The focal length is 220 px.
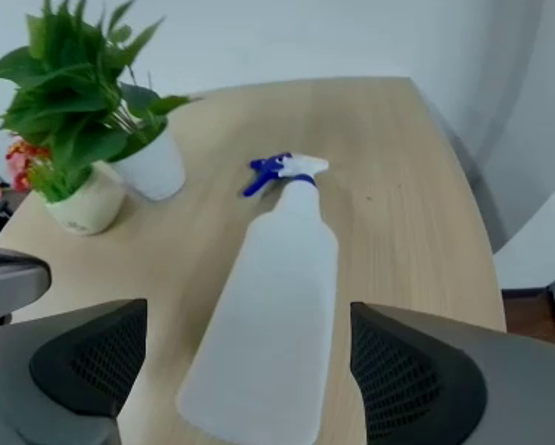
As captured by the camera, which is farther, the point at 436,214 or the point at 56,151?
the point at 436,214

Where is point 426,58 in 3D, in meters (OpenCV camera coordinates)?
(0.377, -0.382, 0.410)

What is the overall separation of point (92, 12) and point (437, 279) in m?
1.067

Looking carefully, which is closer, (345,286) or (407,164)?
(345,286)

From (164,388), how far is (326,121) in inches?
18.22

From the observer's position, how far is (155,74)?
0.567m

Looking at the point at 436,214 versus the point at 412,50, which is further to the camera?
the point at 412,50

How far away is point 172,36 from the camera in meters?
0.461

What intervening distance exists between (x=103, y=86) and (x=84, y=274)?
281mm

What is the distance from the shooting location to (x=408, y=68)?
1.456 ft

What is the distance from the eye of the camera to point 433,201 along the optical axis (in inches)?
10.50

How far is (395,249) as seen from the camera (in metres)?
0.241

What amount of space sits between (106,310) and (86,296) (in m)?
0.301

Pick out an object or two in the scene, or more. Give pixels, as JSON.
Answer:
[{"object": "spray bottle", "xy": [271, 319]}]

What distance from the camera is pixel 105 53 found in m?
0.164

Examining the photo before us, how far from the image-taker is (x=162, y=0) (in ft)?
1.225

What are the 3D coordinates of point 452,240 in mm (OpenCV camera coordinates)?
(208, 27, 235)

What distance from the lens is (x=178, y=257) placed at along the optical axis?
27.6 centimetres
